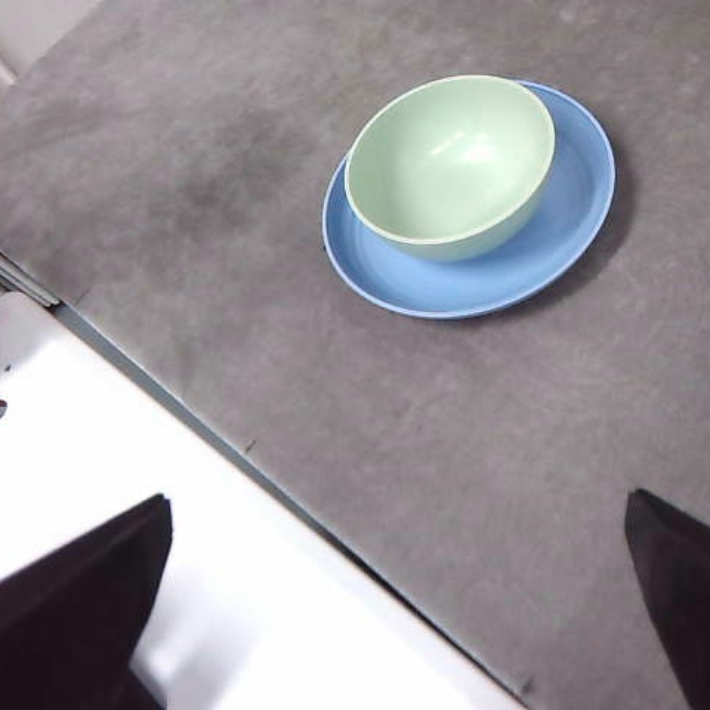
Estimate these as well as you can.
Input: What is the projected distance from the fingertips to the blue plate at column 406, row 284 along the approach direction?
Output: 33.2 cm
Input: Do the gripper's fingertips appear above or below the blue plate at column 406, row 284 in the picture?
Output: below
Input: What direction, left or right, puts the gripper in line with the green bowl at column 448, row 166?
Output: right
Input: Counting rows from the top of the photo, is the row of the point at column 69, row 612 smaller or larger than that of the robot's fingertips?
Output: larger
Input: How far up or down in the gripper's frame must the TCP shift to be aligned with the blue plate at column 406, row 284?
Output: 4.8 cm down
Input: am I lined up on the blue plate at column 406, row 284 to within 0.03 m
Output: no
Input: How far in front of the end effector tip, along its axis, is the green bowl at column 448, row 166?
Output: 38.7 cm
